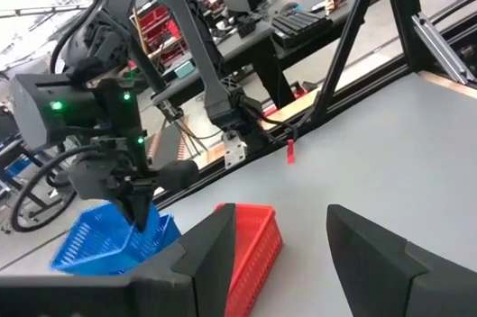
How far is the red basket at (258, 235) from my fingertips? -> Around 0.263 metres to the red basket at (258, 235).
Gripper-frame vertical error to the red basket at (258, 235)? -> Move the gripper 0.152 metres down.
